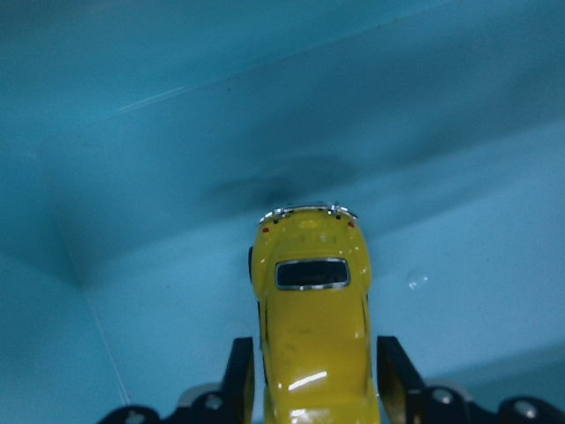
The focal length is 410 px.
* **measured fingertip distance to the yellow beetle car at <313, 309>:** 3.5 cm
